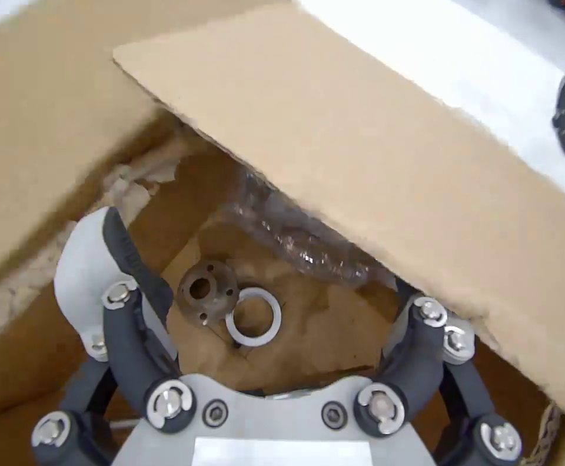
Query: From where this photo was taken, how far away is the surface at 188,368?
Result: About 244 mm.
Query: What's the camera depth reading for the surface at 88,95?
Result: It's roughly 123 mm from the lens.
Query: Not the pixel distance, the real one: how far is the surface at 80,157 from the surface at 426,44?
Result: Just about 452 mm.
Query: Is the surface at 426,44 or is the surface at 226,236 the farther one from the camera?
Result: The surface at 426,44 lies farther out.
